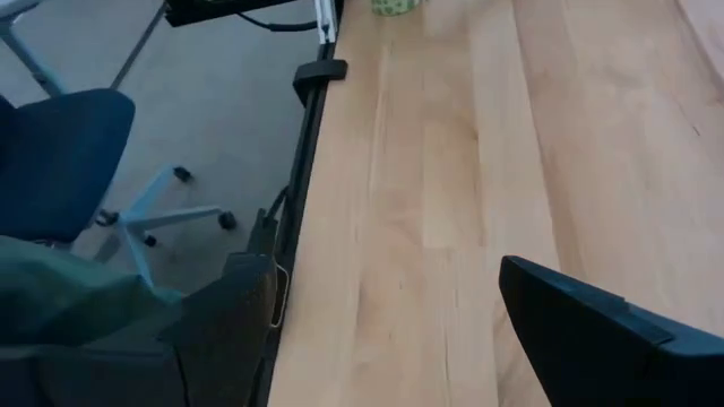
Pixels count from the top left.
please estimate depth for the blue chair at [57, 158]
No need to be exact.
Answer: That's 0.96m.
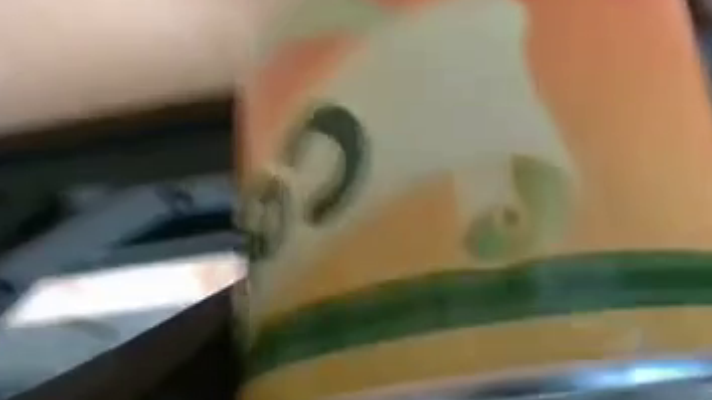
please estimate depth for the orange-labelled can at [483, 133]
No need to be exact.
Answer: That's 0.07m.
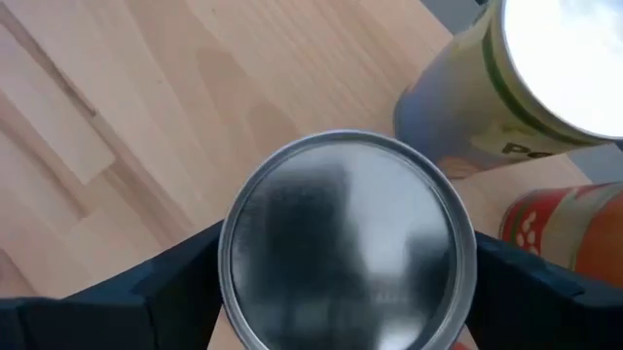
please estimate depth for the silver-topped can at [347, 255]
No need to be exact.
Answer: That's 0.08m.
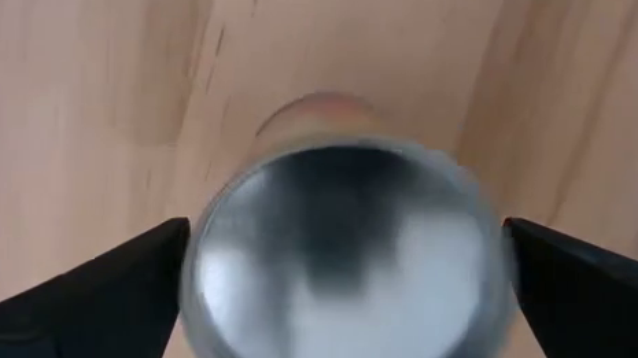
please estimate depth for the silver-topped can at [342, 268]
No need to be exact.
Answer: That's 0.09m.
